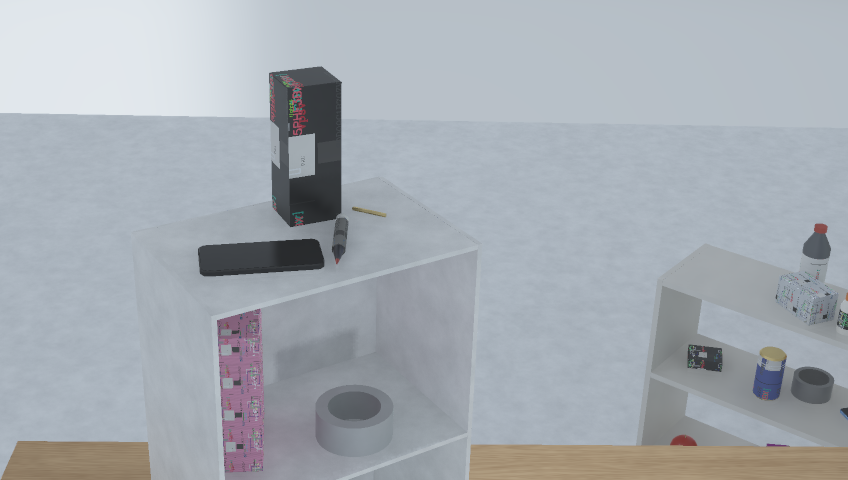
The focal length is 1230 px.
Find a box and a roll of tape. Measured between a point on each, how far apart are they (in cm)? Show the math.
Box: pixel (306, 145), depth ≈ 164.2 cm
Roll of tape: pixel (354, 433), depth ≈ 170.9 cm
Gap in the image plane ≈ 39.9 cm
Depth gap = 170.9 − 164.2 = 6.7 cm
Total distance = √(gap in the image plane² + depth gap²) = √(39.9² + 6.7²) = 40.5 cm
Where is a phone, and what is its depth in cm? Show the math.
Location: (260, 257)
Edge pixels: (199, 261), (322, 253)
Apparent size = √((322 − 199)² + (261 − 253)²) = 123 px
True size ≈ 15.7 cm
Depth = focal length × true size ÷ apparent size = 1230 × 15.7 ÷ 123 = 157.0 cm
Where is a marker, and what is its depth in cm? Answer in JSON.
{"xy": [340, 236], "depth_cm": 162.3}
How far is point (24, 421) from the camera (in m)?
3.835
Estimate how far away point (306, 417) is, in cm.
180.9
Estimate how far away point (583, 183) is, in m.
5.644
